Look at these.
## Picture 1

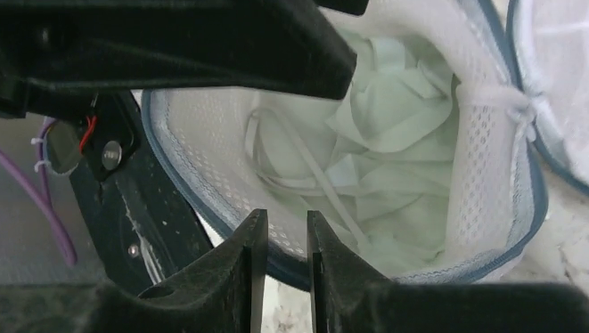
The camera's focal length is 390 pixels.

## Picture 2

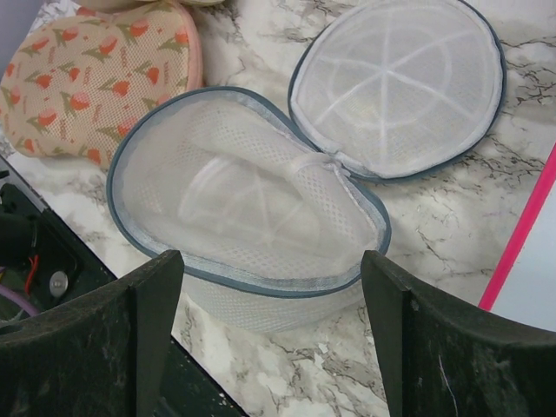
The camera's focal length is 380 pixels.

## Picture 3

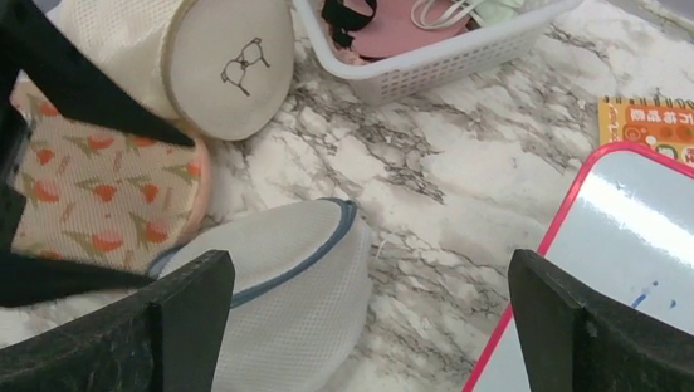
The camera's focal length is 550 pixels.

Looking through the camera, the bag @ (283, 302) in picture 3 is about 0.39 meters away.
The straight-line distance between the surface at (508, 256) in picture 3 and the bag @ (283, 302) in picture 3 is 0.22 meters.
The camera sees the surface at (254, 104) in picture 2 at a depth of 0.27 meters.
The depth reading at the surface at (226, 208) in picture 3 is 0.55 meters.
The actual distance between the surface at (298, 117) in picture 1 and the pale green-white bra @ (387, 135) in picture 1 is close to 0.06 meters.
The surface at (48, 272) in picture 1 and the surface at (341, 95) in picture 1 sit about 0.47 meters from each other.
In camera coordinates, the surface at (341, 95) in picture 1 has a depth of 0.10 meters.
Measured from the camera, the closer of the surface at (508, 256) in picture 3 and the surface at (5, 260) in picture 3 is the surface at (5, 260) in picture 3.
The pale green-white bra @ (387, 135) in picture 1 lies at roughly 0.21 meters from the camera.
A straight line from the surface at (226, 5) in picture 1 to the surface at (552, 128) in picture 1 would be 0.18 meters long.
